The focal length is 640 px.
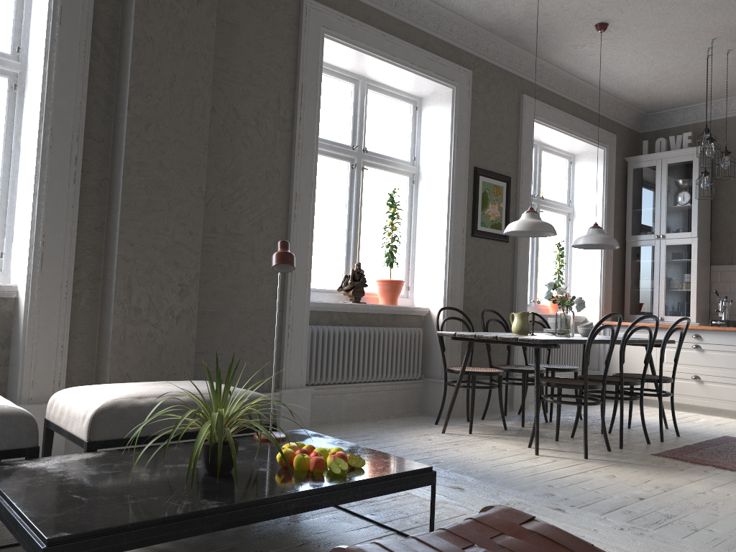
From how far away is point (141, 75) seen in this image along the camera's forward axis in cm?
342

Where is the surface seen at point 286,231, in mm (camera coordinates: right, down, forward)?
(-732, -301, 4271)

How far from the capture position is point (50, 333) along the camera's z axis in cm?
327

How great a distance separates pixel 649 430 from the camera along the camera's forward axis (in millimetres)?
5072

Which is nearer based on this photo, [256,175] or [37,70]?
[37,70]

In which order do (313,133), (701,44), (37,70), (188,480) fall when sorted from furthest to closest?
1. (701,44)
2. (313,133)
3. (37,70)
4. (188,480)

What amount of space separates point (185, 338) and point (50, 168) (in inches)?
44.1

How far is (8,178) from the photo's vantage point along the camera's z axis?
351 centimetres

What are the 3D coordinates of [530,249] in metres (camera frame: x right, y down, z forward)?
(1.45, -0.29, 6.83)

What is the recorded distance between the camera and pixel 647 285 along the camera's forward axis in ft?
23.2

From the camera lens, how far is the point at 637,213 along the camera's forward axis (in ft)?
23.7

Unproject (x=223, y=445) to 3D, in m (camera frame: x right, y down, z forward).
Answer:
(-0.56, 0.56, 2.09)

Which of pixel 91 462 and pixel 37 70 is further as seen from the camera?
pixel 37 70

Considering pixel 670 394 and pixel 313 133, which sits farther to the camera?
pixel 670 394

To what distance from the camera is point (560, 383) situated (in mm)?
4119

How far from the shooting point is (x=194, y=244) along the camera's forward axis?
3618mm

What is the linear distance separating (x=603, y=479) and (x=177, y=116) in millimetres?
3077

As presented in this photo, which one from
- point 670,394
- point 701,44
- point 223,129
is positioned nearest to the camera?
point 223,129

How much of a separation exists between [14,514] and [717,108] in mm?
7445

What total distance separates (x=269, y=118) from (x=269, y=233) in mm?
753

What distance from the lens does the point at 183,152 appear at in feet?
11.7

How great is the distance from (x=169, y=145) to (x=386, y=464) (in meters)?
2.21

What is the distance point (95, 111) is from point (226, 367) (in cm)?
165
